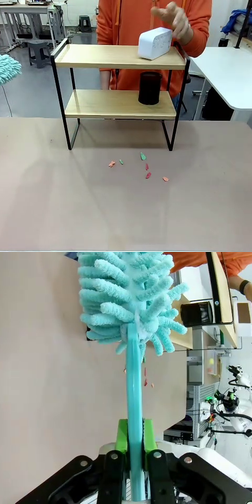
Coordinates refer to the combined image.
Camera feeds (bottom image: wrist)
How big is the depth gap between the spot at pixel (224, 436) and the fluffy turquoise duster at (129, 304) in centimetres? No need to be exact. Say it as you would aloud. three hundred twenty-three centimetres
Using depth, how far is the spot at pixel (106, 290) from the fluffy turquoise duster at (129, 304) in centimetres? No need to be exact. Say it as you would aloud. two centimetres
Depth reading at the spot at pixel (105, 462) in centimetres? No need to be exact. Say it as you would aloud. ten centimetres
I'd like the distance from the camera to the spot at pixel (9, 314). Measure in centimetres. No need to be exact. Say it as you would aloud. thirty-two centimetres
